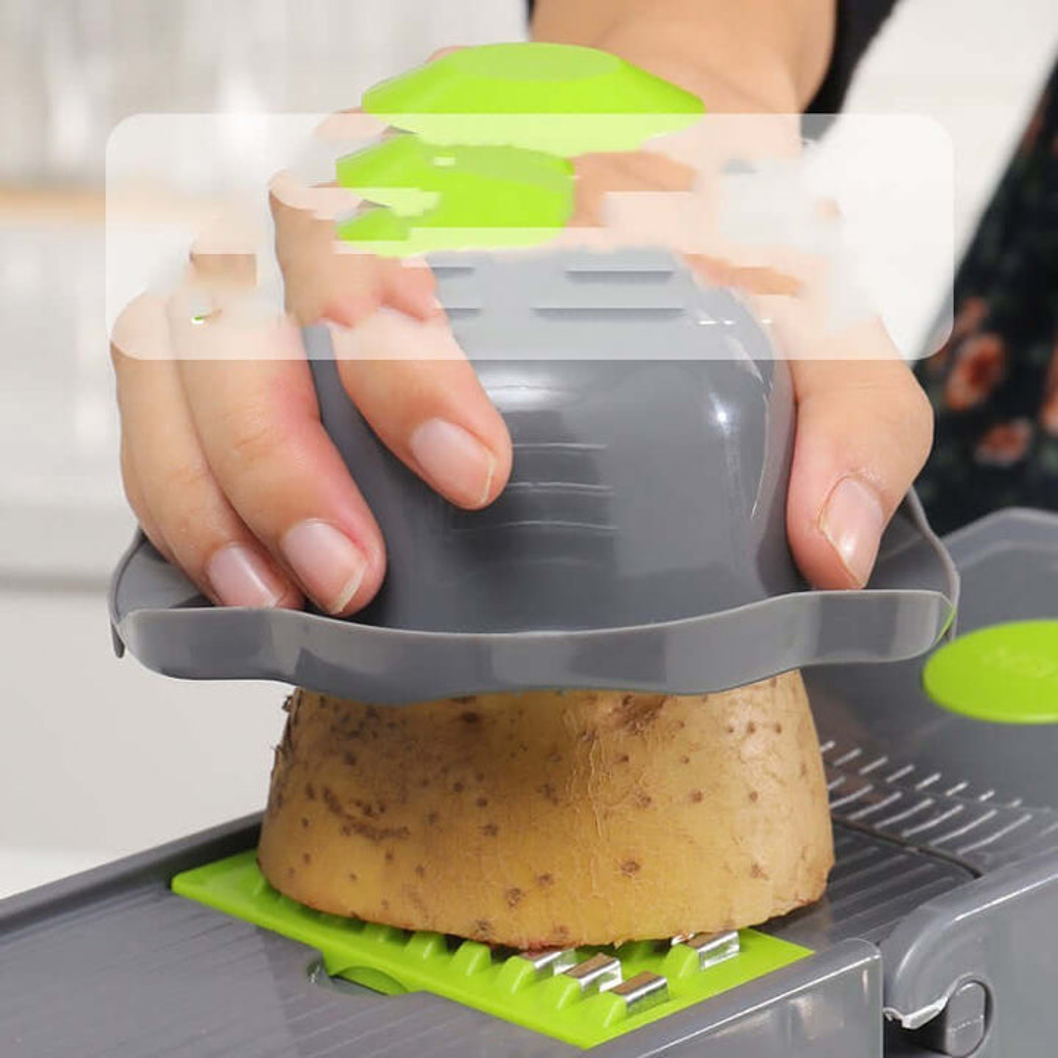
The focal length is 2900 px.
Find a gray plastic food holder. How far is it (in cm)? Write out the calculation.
Position in the image: (575, 515)
Edge pixels: (110, 603), (910, 497)
Apparent size = √((910 - 110)² + (603 - 497)²) = 807 px
Actual size ≈ 10.7 cm
Depth = focal length · actual size / apparent size = 2900 · 10.7 / 807 = 38.5 cm
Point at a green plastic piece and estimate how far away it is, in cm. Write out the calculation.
Position in the image: (476, 960)
Edge pixels: (172, 885), (803, 955)
Apparent size = √((803 - 172)² + (955 - 885)²) = 635 px
Actual size ≈ 8.9 cm
Depth = focal length · actual size / apparent size = 2900 · 8.9 / 635 = 40.6 cm
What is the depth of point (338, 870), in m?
0.42
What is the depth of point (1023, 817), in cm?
45.9
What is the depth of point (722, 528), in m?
0.39
